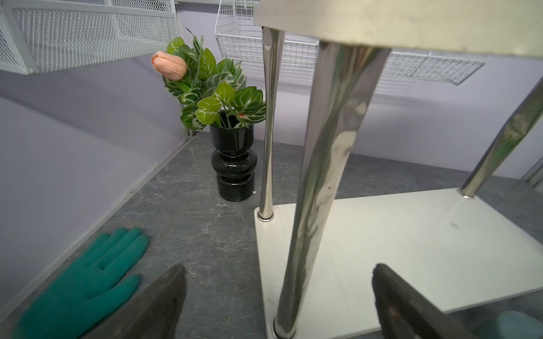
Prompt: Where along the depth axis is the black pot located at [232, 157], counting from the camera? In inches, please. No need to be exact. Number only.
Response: 16

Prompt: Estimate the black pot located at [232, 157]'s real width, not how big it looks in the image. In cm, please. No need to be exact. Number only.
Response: 10

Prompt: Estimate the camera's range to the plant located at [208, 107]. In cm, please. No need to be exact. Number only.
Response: 25

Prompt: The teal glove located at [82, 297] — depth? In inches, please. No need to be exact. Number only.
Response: 11

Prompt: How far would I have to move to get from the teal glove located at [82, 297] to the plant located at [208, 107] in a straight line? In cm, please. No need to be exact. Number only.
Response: 31

